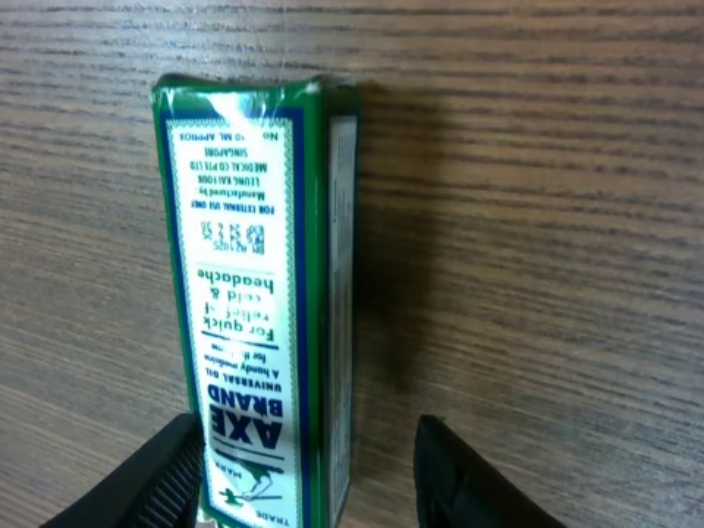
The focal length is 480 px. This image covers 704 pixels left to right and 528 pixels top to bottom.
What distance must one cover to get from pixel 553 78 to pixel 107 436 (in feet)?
0.503

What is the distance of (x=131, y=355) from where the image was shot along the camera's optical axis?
131mm

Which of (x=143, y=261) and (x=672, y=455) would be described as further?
(x=143, y=261)

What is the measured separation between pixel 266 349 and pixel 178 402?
0.206 feet

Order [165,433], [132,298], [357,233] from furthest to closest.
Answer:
[132,298] → [357,233] → [165,433]

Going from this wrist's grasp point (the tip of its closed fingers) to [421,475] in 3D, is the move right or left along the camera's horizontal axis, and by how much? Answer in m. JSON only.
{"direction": "right", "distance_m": 0.022}

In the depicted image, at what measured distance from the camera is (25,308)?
0.138 meters

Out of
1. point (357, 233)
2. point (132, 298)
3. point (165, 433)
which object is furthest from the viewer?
point (132, 298)

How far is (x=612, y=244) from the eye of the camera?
0.291 ft

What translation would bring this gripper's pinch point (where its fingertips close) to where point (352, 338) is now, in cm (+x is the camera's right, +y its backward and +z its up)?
(0.9, -1.1, 1.8)

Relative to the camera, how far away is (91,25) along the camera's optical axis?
0.341ft

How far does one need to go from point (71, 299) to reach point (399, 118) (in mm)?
106

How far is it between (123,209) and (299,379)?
68mm

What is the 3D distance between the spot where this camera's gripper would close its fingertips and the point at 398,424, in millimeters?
26

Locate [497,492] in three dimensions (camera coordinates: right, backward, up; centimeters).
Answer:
(1.9, -6.5, -3.1)

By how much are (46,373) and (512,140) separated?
0.150 meters

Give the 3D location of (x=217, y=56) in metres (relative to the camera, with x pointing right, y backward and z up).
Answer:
(-0.028, -0.098, 0.044)

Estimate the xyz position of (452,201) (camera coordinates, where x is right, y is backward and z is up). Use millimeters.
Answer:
(19, -94, 12)

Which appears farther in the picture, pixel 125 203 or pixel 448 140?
pixel 125 203

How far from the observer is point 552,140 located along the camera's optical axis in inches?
3.39

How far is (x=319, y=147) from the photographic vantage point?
0.072 meters

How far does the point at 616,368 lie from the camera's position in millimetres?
95

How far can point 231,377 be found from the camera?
0.087 m

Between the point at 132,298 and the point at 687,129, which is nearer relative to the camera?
the point at 687,129

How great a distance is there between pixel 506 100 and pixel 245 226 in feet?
0.167

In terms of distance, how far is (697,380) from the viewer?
92mm

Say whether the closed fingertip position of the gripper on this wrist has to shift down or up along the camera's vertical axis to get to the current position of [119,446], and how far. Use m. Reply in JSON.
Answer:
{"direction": "down", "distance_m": 0.023}
